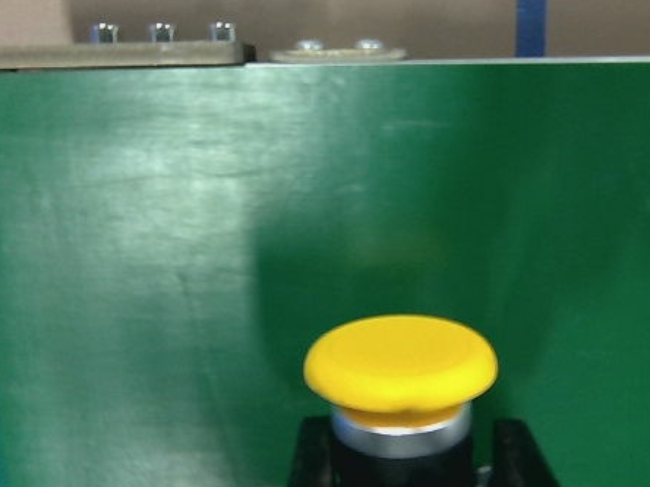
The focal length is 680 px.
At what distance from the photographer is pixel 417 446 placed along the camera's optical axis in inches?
5.27

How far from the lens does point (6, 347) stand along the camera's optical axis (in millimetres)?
188

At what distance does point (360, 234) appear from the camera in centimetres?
17.5

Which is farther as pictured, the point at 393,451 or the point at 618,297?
the point at 618,297

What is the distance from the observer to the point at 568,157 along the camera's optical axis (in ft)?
0.55

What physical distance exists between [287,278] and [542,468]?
0.260 feet

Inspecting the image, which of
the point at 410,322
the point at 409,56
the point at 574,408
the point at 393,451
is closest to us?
the point at 393,451

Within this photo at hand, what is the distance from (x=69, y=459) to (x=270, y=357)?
0.06 m

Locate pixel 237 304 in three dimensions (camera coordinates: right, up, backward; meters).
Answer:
(-0.023, -0.016, -0.181)

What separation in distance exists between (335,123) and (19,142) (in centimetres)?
7.8

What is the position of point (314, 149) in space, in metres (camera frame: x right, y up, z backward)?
(-0.003, 0.023, -0.170)

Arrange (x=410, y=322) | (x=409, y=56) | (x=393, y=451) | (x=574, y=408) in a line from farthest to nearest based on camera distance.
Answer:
1. (x=409, y=56)
2. (x=574, y=408)
3. (x=410, y=322)
4. (x=393, y=451)

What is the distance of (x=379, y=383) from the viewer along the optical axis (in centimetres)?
13.5

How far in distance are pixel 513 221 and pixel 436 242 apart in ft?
0.07

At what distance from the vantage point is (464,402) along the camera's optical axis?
142 mm

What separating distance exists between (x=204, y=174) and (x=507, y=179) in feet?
0.25

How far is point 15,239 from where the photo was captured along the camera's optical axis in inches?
7.07

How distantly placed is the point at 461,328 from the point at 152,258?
0.266ft

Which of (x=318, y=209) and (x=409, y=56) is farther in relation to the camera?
(x=409, y=56)

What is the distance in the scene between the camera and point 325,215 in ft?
0.57

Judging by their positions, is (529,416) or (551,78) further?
(529,416)

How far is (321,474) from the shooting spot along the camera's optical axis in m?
0.13

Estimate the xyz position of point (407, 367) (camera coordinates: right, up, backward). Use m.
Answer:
(0.017, -0.025, -0.139)
